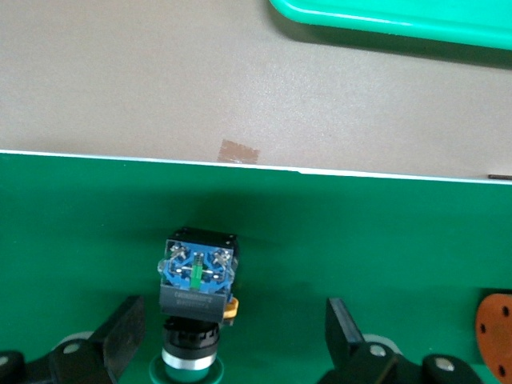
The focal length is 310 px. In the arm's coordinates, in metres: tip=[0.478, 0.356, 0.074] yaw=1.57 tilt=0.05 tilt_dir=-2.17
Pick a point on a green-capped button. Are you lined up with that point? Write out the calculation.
Green-capped button: pixel (194, 301)
Going straight down, the gripper lands at: (237, 306)
Error right in the picture ≈ -0.020 m
Error up in the picture ≈ 0.010 m
Picture right, in the arm's axes = (cos(yaw), sin(yaw)) = (cos(1.57), sin(1.57)) = (0.001, 1.000)
Picture up, in the arm's axes = (-sin(yaw), cos(yaw)) = (-1.000, 0.001)
Move = error right × picture right + error up × picture up = -0.020 × (0.001, 1.000) + 0.010 × (-1.000, 0.001) = (-0.010, -0.020) m
New position = tip + move = (0.478, 0.356) + (-0.010, -0.020) = (0.468, 0.336) m
Length of the move = √((-0.010)² + (-0.020)²) = 0.022 m
Lined up (within 0.02 m)? 0.022 ≥ 0.02, so no
